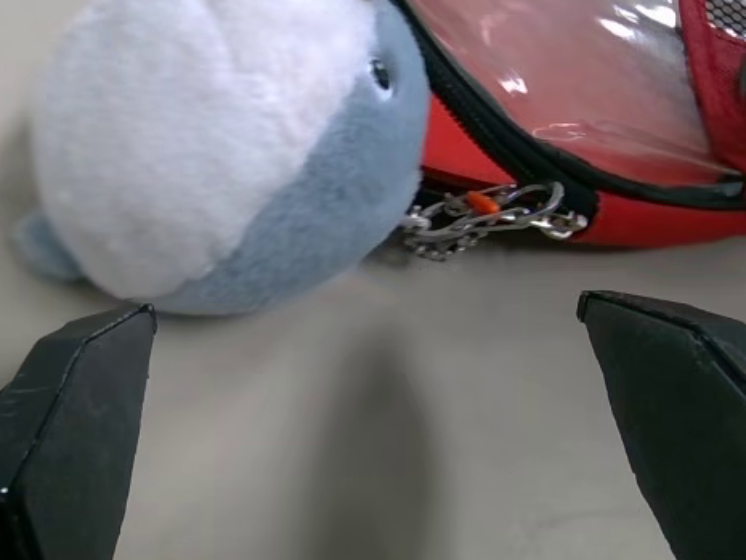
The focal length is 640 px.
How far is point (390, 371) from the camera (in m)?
0.136
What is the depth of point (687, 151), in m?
0.170
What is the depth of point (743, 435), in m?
0.066
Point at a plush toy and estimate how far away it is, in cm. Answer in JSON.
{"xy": [230, 108], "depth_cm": 9.8}
